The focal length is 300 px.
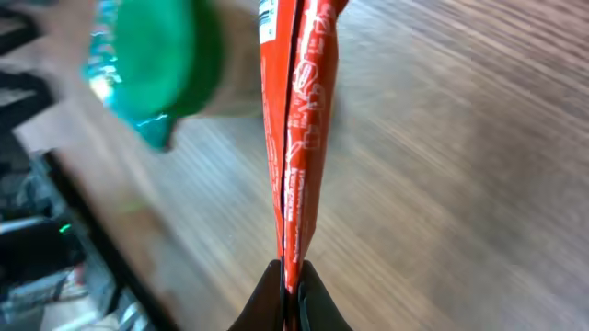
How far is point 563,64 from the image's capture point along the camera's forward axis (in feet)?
0.397

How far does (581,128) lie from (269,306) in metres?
0.143

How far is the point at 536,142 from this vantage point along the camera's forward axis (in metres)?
0.129

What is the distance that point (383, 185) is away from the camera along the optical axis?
0.552 ft

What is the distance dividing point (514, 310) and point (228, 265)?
192 millimetres

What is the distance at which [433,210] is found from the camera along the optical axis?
0.155m

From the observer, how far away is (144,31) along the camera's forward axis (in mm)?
135

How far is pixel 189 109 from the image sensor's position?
0.144 metres

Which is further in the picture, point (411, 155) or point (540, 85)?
point (411, 155)

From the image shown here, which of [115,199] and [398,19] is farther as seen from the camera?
[115,199]

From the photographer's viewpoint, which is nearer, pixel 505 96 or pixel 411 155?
pixel 505 96

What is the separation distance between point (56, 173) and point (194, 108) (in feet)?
1.205

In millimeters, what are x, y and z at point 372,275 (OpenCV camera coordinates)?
(48, 67, 179)

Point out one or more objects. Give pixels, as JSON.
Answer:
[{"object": "packet", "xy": [299, 138]}]

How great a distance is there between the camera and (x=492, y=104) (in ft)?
0.444

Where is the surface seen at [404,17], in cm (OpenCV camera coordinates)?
(5.8, -7.5, 15.1)

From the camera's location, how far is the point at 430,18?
0.145 m

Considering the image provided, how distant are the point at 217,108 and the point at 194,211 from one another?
0.446 ft
